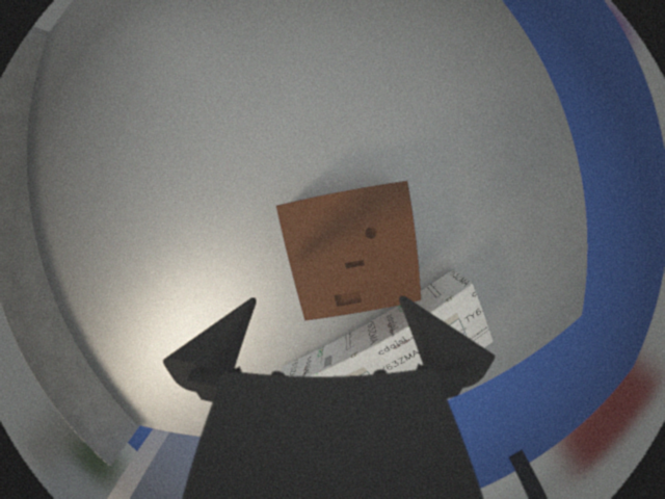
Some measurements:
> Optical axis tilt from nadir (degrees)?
~14 deg
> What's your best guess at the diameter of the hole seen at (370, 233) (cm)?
~0.8 cm
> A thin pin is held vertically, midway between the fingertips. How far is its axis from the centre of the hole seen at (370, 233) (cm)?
~4.8 cm
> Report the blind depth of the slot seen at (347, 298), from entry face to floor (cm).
~0.3 cm
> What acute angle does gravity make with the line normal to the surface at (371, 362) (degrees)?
~0 deg
